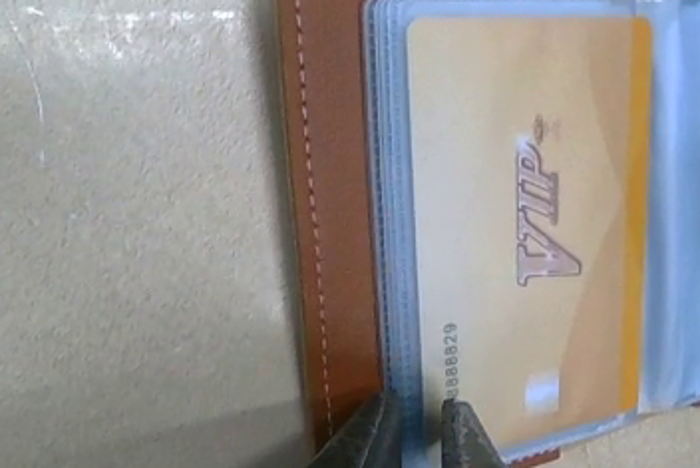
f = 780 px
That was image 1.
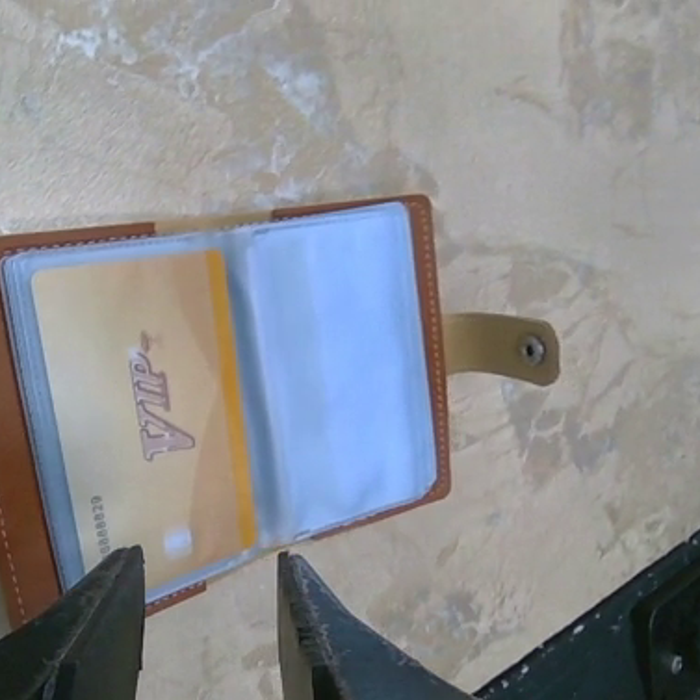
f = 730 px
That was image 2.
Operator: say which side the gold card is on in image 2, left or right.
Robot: Left
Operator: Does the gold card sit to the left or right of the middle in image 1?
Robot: Right
